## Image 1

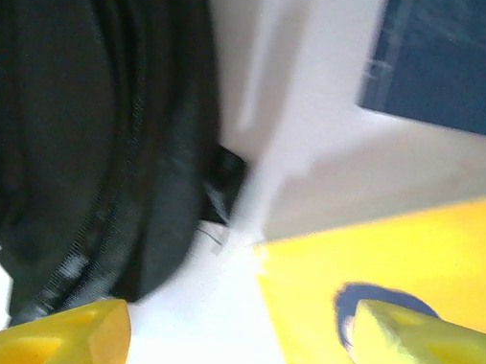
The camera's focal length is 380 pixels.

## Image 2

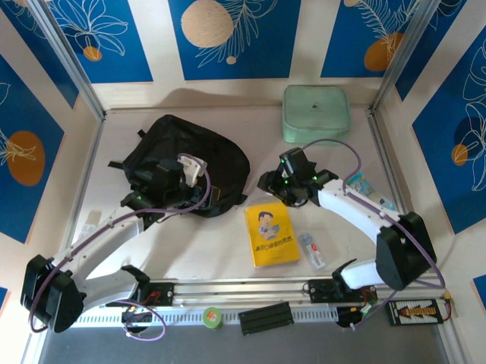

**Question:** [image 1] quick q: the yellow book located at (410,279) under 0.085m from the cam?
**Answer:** No.

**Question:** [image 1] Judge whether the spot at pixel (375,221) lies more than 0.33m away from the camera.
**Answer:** No.

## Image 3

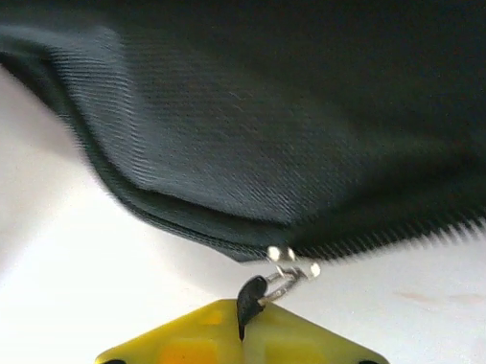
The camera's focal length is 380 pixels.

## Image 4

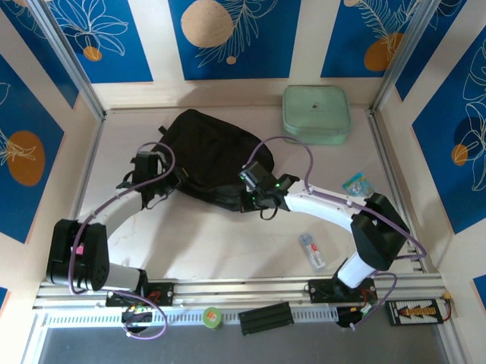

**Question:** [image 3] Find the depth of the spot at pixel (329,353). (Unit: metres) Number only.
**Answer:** 0.067

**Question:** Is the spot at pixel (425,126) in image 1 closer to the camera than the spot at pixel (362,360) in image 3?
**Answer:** No.

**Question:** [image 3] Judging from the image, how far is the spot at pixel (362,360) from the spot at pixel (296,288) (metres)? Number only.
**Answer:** 0.107

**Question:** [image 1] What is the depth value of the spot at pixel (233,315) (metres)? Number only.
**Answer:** 0.245

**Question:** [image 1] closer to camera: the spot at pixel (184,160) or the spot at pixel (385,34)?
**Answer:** spot at pixel (385,34)

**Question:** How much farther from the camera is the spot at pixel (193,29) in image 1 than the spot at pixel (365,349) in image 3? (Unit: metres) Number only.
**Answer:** 0.128

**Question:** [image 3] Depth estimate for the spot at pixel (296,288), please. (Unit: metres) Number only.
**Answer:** 0.169

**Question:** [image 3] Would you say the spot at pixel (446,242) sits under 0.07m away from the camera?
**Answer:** No.

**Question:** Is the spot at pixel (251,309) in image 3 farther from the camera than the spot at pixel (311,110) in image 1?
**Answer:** No.

